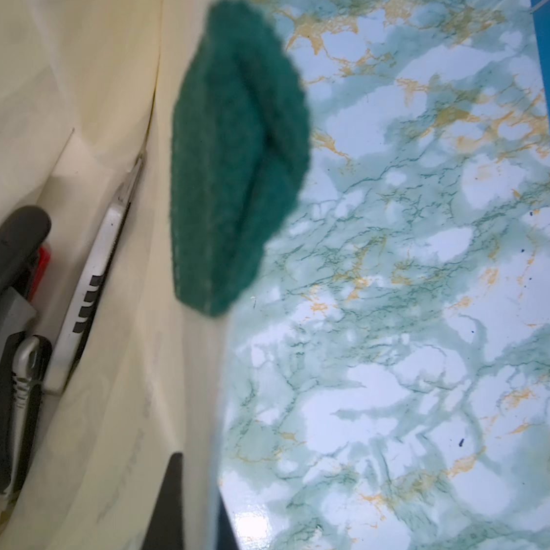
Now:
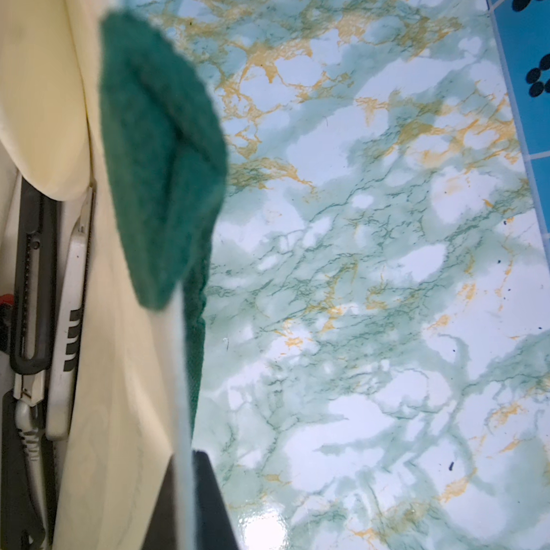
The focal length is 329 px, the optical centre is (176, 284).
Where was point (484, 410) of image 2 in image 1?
[497, 392]
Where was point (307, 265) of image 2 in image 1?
[337, 234]
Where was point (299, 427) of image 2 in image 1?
[318, 390]
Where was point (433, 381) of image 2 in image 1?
[450, 359]
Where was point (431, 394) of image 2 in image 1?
[447, 371]
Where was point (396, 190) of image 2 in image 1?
[429, 171]
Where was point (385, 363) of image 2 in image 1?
[405, 337]
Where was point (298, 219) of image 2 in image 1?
[332, 189]
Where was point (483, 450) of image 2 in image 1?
[493, 430]
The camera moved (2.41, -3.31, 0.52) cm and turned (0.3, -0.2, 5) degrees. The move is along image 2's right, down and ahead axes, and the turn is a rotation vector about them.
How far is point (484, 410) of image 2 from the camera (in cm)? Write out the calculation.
In image 1: (497, 392)
Lens distortion: small, but non-square pixels can throw off triangulation
Estimated depth ≈ 26.1 cm
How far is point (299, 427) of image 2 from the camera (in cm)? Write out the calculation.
In image 1: (318, 390)
Lens distortion: small, but non-square pixels can throw off triangulation
Estimated depth ≈ 24.9 cm
